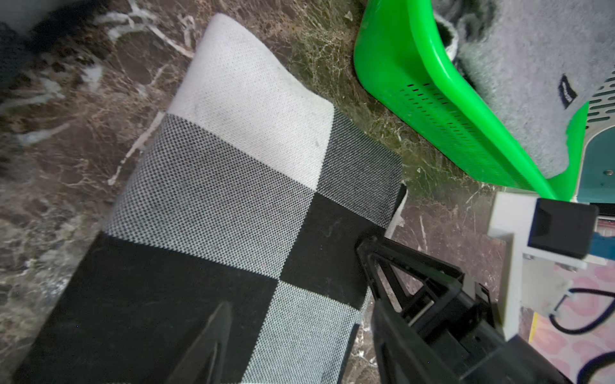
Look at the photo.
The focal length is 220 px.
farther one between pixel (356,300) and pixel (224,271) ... pixel (356,300)
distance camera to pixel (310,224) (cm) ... 18.7
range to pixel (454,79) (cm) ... 14.5
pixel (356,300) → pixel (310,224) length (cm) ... 9.3
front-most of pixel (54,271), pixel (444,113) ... pixel (54,271)
